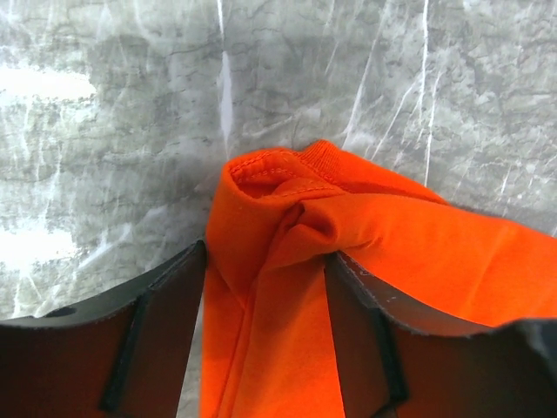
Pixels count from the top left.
Q1. What's the range from the camera to the spot at (76,154)? Measure in meters.
A1. Roughly 0.124 metres.

Q2. What's the camera depth reading for the collar at pixel (323,158)? Measure in meters.
A2. Roughly 0.155 metres.

Q3. I want to know how far the spot at (397,282) is from the camera. Measure in meters.
A3. Roughly 0.181 metres.

Q4. Report the depth value at the spot at (491,138). Measure in meters.
A4. Roughly 0.195 metres.

Q5. I want the one farther from the camera, the spot at (502,52) or the spot at (49,212).
A5. The spot at (502,52).

